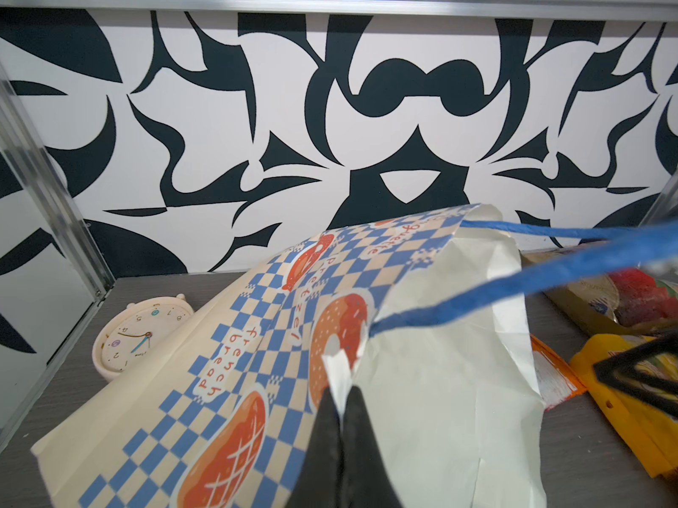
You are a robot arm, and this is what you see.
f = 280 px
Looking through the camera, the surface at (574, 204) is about 618 mm away.
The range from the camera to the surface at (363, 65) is 421 mm.
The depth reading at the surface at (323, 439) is 71 mm.
